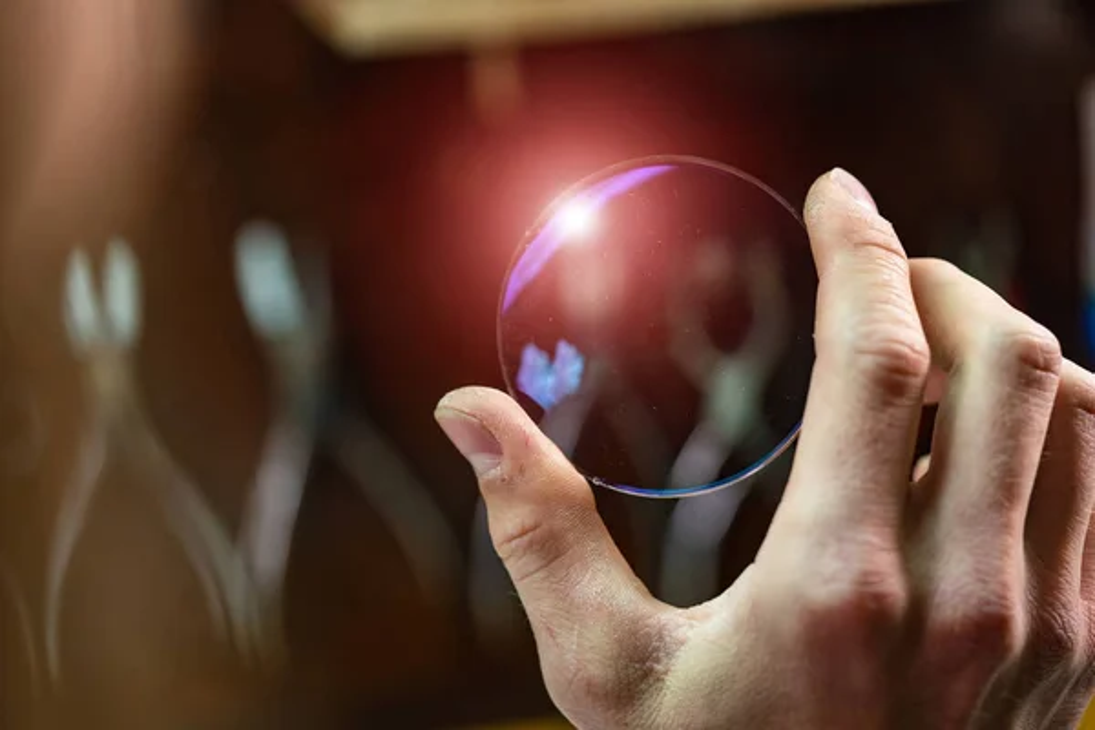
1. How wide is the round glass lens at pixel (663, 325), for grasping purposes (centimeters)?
6.9
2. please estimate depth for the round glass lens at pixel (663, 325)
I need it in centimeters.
33.4
